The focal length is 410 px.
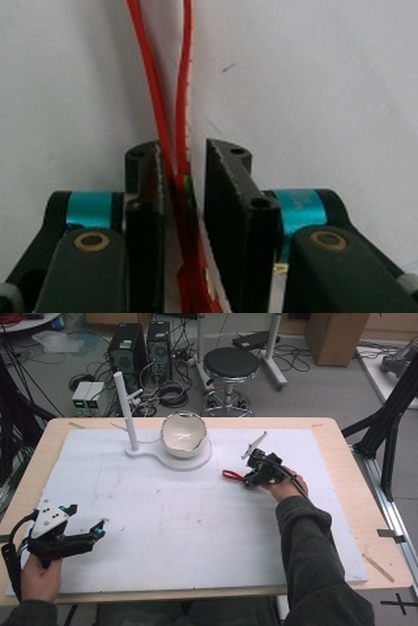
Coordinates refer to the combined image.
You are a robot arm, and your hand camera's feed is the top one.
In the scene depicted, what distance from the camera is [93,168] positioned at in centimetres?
10.5

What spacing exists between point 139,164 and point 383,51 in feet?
0.286

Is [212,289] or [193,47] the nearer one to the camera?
[212,289]

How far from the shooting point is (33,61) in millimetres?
106

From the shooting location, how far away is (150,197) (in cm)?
7.6

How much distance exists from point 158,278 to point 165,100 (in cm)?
5.3

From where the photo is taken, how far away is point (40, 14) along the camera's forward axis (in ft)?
0.356

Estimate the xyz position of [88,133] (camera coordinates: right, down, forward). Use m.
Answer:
(-0.032, -0.006, 0.106)

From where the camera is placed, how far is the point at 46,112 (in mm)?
105

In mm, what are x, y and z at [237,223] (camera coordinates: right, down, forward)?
(5, 12, 77)

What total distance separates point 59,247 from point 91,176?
0.045 metres

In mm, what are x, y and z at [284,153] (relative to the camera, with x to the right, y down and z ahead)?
(20, -1, 118)

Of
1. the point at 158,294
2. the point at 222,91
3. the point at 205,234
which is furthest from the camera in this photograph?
the point at 222,91

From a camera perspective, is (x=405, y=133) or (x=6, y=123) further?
(x=405, y=133)

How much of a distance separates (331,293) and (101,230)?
0.036m

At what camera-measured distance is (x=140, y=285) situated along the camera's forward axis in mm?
75

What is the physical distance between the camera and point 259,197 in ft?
0.253

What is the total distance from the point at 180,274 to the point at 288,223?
2.7 cm

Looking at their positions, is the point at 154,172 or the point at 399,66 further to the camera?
the point at 399,66

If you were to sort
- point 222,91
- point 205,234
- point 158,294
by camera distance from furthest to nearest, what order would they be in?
point 222,91 > point 205,234 > point 158,294

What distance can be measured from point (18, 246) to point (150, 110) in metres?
0.050

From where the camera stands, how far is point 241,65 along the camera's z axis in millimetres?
119

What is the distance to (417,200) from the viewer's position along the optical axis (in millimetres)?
126
